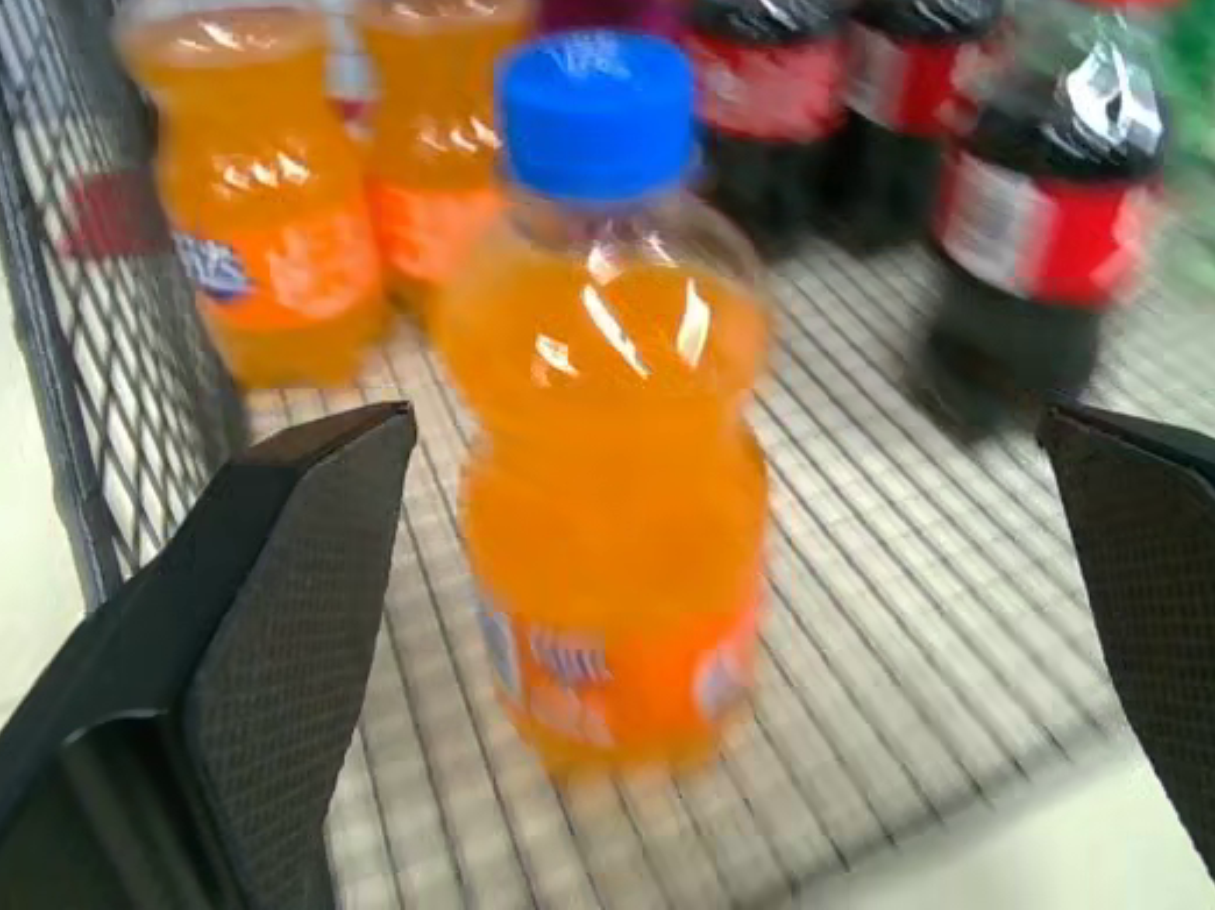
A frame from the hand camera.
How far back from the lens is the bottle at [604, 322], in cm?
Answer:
14.1 cm
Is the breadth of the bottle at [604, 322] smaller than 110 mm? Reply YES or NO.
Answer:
YES
